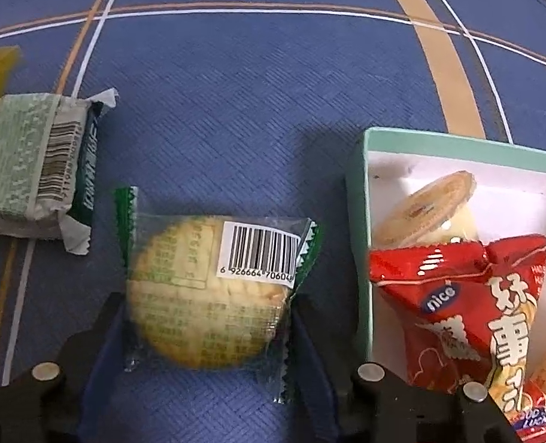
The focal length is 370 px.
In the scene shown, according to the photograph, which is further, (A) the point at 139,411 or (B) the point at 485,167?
(B) the point at 485,167

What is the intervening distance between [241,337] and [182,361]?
0.80 inches

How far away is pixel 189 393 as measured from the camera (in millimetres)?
115

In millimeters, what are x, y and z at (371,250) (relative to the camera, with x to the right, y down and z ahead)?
(30, 9, 107)

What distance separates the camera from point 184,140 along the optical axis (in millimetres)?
152

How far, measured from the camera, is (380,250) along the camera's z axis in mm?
107

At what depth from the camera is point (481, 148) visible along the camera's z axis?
136 millimetres

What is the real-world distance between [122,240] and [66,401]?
64mm

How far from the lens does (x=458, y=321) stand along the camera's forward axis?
0.088 metres

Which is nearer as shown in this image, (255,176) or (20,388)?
(20,388)

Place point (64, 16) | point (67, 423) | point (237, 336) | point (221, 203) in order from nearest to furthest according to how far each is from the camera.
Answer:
point (67, 423) → point (237, 336) → point (221, 203) → point (64, 16)

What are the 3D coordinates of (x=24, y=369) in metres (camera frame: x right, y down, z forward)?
(-0.092, 0.059, 0.109)

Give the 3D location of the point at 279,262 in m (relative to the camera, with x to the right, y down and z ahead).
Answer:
(0.002, 0.013, 0.117)

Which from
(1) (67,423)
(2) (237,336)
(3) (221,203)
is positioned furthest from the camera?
(3) (221,203)

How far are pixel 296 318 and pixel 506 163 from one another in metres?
0.119

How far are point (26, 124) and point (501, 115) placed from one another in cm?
24.3

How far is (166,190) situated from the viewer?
14.3cm

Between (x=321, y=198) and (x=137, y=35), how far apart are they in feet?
0.446

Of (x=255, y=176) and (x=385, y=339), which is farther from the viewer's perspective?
(x=255, y=176)

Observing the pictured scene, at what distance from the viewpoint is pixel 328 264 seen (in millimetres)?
138

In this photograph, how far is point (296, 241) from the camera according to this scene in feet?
0.403

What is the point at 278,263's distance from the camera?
0.116 m

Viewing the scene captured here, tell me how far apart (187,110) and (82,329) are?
10.5cm
